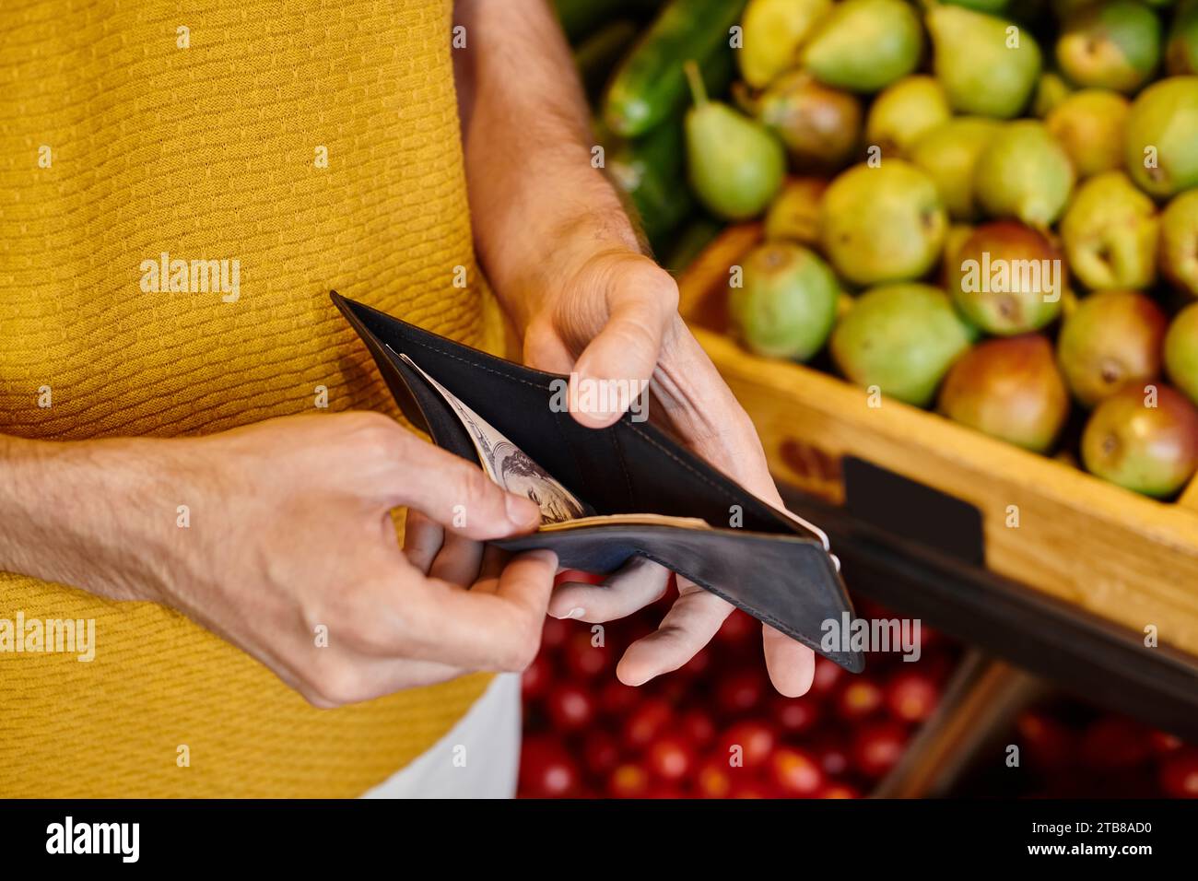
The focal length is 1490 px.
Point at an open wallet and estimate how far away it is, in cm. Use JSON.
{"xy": [615, 486], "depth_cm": 49.4}
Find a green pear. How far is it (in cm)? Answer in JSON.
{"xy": [730, 158], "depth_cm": 74.2}
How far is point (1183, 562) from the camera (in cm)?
58.3
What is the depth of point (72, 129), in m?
0.477
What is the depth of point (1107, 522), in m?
0.599
